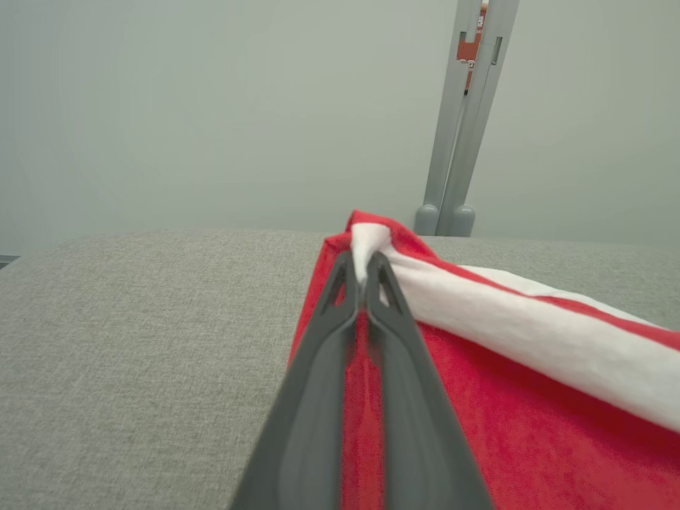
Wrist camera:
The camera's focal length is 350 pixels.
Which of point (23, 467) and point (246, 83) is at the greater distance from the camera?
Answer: Point (246, 83).
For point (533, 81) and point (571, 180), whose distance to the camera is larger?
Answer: Point (571, 180).
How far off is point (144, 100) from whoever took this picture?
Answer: 51.0 cm.
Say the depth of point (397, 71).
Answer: 46.8 cm.
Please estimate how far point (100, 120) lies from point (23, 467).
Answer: 54.1 cm.
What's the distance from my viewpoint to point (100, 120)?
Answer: 53.1 cm.
